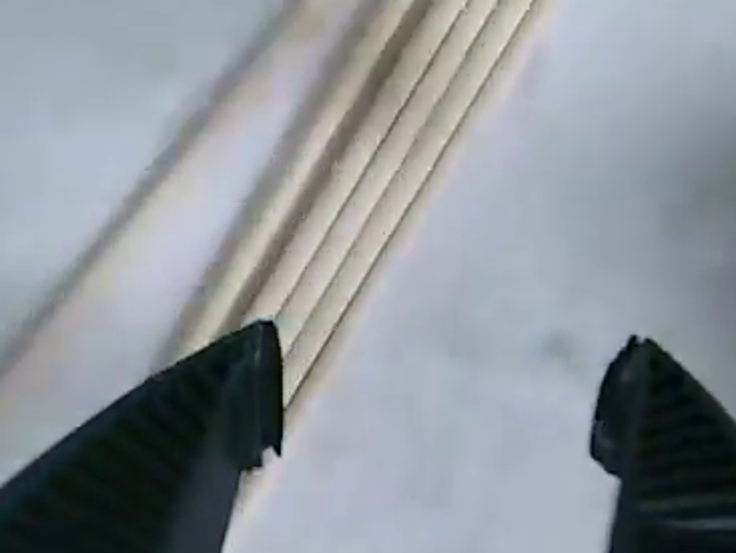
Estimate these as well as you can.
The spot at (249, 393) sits 12.2 centimeters from the camera.
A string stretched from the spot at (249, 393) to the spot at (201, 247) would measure 7.9 centimeters.
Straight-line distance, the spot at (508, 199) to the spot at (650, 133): 3.2 centimeters.
